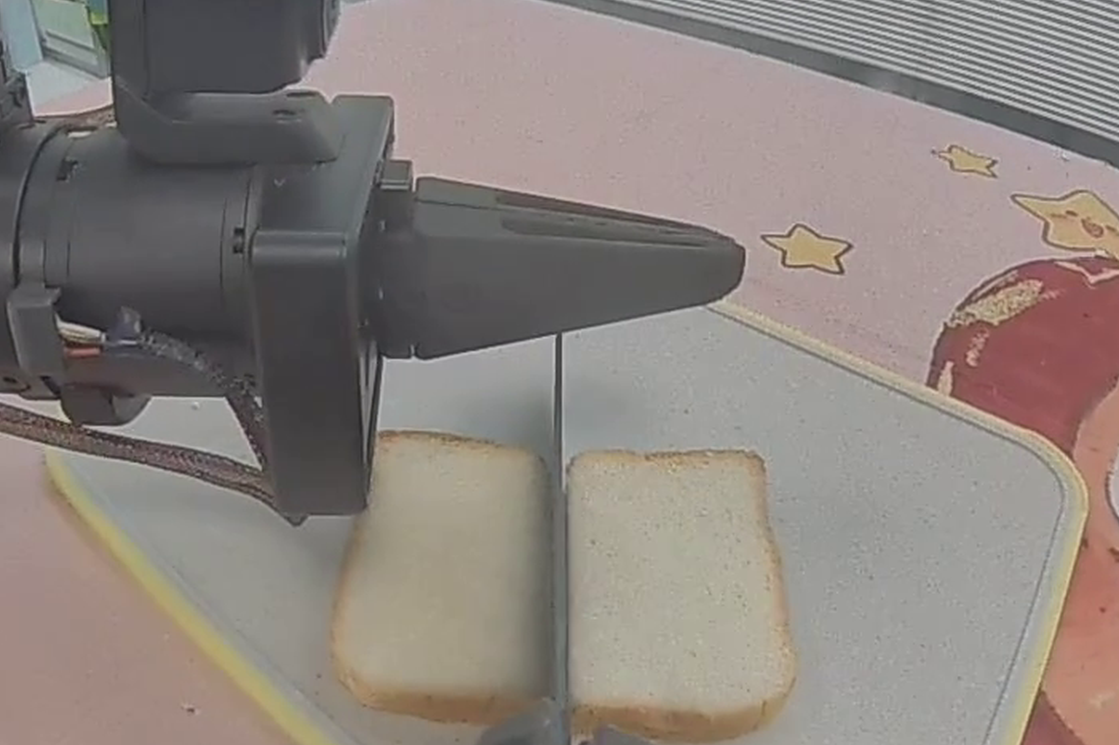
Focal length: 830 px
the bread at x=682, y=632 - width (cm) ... 5
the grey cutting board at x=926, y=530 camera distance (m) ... 0.21
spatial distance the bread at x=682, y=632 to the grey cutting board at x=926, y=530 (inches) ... 3
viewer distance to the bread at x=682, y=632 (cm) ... 17
